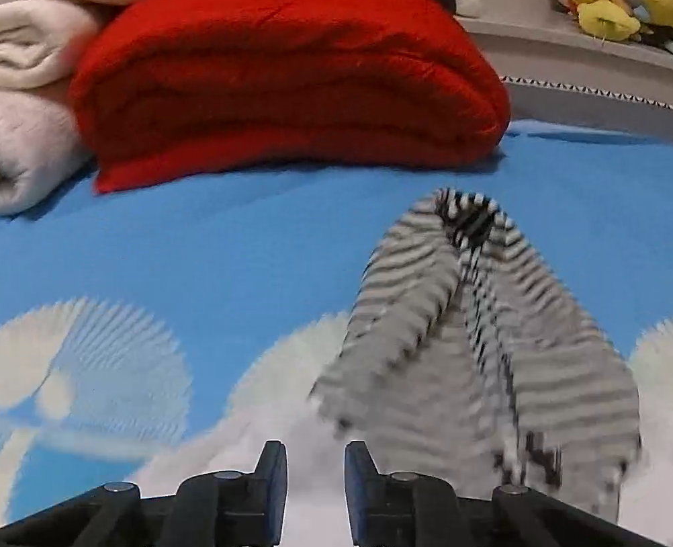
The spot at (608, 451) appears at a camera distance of 28.8 cm.
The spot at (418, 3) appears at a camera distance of 61.6 cm.
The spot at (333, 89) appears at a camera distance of 59.1 cm.
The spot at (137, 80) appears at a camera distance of 56.1 cm.
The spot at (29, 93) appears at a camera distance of 60.2 cm.
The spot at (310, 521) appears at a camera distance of 27.2 cm.
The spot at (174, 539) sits 7.1 cm from the camera.
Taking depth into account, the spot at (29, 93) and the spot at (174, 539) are 74.9 cm apart.
